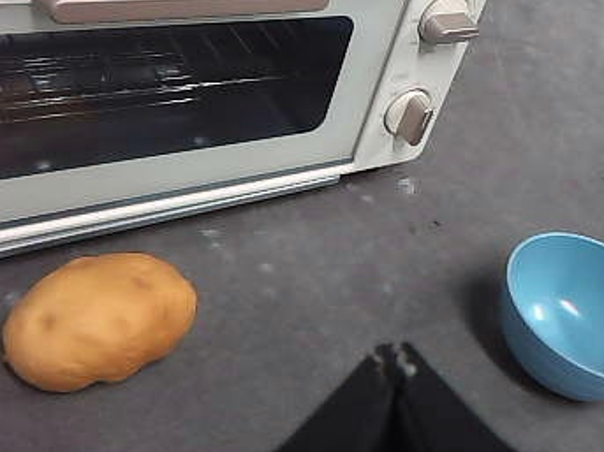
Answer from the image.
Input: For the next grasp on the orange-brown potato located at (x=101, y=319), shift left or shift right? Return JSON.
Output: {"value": "left"}
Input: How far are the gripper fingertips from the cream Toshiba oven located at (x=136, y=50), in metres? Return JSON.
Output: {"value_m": 0.327}
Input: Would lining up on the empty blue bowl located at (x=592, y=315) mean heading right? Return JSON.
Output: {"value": true}
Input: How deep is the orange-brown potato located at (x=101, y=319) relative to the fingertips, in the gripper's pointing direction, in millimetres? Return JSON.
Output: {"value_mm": 241}
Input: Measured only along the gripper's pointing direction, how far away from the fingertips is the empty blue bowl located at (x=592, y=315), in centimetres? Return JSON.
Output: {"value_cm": 38.4}
